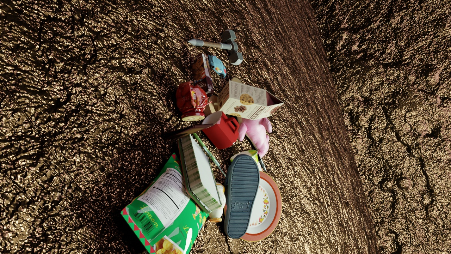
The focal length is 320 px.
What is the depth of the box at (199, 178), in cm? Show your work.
Opposite edges: (188, 135), (208, 213)
True span parallel to the image plane: about 21.2 cm
Span in pixels = sqrt((208 - 188)^2 + (213 - 135)^2) = 81 px
Distance from the camera = focal length * true span / span in pixels = 320 * 21.2 / 81 = 83.8 cm
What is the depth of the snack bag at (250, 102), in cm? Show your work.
Opposite edges: (218, 94), (277, 109)
True span parallel to the image plane: about 20.8 cm
Span in pixels = sqrt((277 - 218)^2 + (109 - 94)^2) = 61 px
Distance from the camera = focal length * true span / span in pixels = 320 * 20.8 / 61 = 109.1 cm
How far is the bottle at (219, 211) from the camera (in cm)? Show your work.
Opposite edges: (222, 184), (214, 222)
True span parallel to the image plane: about 11.1 cm
Span in pixels = sqrt((222 - 214)^2 + (222 - 184)^2) = 39 px
Distance from the camera = focal length * true span / span in pixels = 320 * 11.1 / 39 = 91.1 cm
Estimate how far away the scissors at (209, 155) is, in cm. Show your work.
Opposite edges: (193, 133), (225, 175)
True span parallel to the image plane: about 15.9 cm
Span in pixels = sqrt((225 - 193)^2 + (175 - 133)^2) = 53 px
Distance from the camera = focal length * true span / span in pixels = 320 * 15.9 / 53 = 96.0 cm
